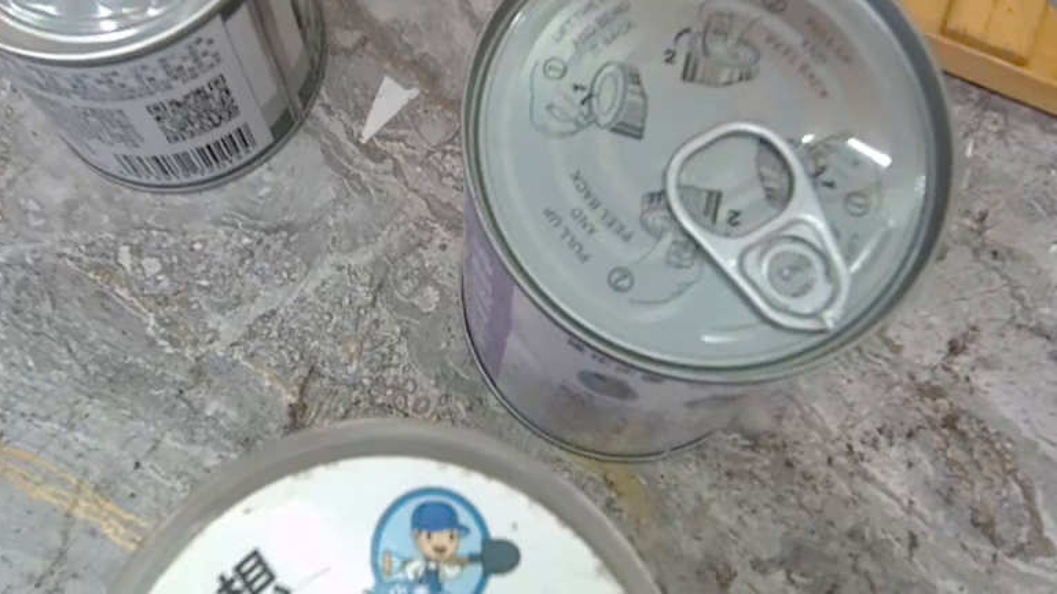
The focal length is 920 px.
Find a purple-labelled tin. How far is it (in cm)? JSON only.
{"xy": [711, 128], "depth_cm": 14.5}
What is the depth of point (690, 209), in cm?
14.2
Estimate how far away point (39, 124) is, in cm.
24.0
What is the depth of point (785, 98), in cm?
14.6
